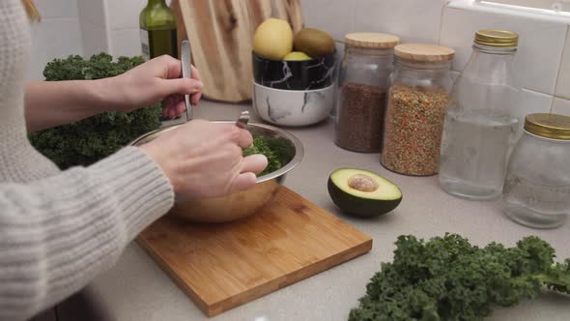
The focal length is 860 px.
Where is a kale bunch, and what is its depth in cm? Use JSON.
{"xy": [97, 126], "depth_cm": 114.2}
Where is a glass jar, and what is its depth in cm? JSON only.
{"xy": [482, 119], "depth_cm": 113.3}
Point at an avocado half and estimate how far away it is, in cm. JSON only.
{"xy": [362, 192], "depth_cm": 105.7}
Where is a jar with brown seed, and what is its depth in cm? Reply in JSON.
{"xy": [416, 108], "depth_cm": 115.9}
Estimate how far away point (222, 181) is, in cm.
89.0
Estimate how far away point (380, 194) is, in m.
1.05
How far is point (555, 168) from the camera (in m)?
1.04
